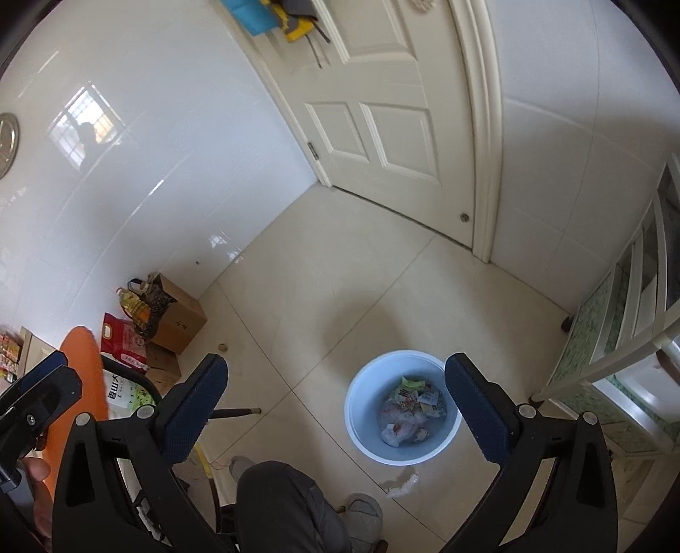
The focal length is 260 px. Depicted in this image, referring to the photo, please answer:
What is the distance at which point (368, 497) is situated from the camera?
0.576 meters

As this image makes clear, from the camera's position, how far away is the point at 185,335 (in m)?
1.134

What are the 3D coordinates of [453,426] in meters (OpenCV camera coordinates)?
(0.240, 0.289, 0.428)

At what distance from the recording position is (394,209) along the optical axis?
3.687 ft

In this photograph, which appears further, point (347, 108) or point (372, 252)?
point (372, 252)

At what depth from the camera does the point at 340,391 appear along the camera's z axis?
2.648ft

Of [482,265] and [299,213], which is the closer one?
[482,265]

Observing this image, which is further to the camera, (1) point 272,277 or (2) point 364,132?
(1) point 272,277

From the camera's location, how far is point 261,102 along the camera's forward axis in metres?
1.008

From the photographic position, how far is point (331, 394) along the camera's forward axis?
81.3 cm

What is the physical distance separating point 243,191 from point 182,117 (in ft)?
1.640

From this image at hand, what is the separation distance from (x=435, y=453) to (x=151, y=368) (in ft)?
3.846

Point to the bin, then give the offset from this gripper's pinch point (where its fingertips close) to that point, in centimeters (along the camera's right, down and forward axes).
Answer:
[361,409], offset (6.9, 27.5, 45.6)

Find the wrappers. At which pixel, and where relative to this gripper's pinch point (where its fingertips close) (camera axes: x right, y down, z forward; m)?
[410, 409], offset (0.210, 0.312, 0.506)

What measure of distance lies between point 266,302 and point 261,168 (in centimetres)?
66.9

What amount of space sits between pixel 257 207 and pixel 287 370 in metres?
0.848

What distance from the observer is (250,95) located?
0.953 m

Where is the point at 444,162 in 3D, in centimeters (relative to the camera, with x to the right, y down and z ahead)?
(32.8, -34.9, 67.3)

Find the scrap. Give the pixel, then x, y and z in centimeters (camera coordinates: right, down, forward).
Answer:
(410, 483), at (22.2, 58.4, 56.8)

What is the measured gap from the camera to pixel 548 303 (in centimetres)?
67.8
